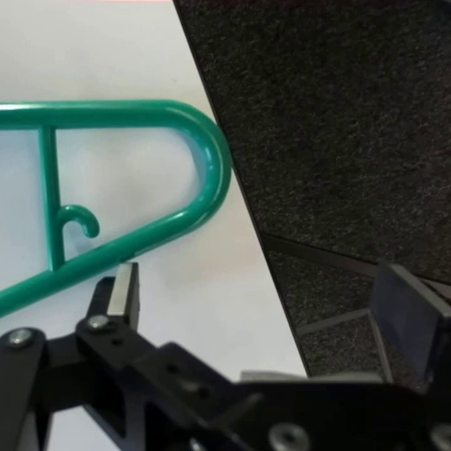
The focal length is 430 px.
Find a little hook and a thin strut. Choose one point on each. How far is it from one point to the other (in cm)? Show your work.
Little hook: at (77, 213), depth ≈ 14.8 cm
Thin strut: at (49, 181), depth ≈ 14.6 cm
Difference across the image ≈ 1.4 cm
Depth difference = 14.8 - 14.6 = 0.2 cm
Total distance = √(difference across the image² + depth difference²) = √(1.4² + 0.2²) = 1.4 cm
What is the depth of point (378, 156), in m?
0.885
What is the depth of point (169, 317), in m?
0.163
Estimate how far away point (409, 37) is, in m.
0.837
